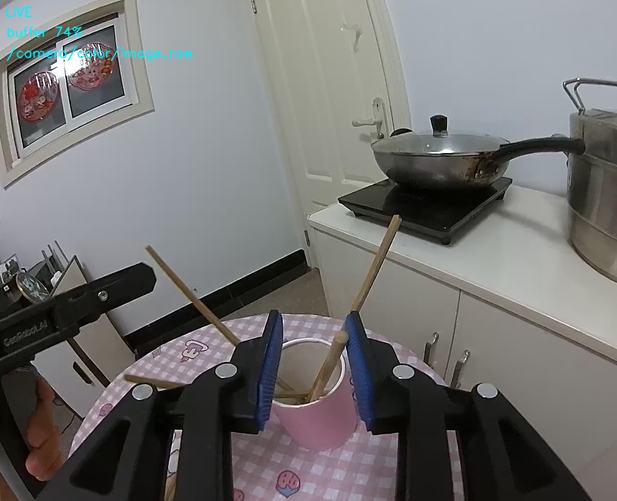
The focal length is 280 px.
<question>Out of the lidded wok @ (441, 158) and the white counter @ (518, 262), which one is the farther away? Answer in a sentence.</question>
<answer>That would be the lidded wok.</answer>
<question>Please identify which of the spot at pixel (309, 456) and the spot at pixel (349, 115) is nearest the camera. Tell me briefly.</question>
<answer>The spot at pixel (309, 456).</answer>
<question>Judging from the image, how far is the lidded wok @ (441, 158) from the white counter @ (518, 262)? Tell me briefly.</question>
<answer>Around 21.5 centimeters, point to point.</answer>
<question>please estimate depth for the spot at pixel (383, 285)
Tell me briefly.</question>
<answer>Maybe 50.7 centimeters.</answer>
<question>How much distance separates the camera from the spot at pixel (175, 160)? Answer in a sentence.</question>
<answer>It's roughly 137.2 centimeters from the lens.</answer>
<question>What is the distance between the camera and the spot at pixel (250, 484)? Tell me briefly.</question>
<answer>21.7 centimeters, roughly.</answer>
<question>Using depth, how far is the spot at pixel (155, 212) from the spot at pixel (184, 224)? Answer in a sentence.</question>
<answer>I'd say 18.5 centimeters.</answer>
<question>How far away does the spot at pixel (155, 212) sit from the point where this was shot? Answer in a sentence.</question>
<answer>I'd say 139.9 centimeters.</answer>
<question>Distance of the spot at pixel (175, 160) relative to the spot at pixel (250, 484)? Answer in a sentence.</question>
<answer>That's roughly 153.0 centimeters.</answer>
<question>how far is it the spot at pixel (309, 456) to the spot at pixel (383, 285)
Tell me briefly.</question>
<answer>roughly 33.7 centimeters</answer>
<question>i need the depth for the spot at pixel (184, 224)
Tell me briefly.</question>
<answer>About 150.7 centimeters from the camera.</answer>
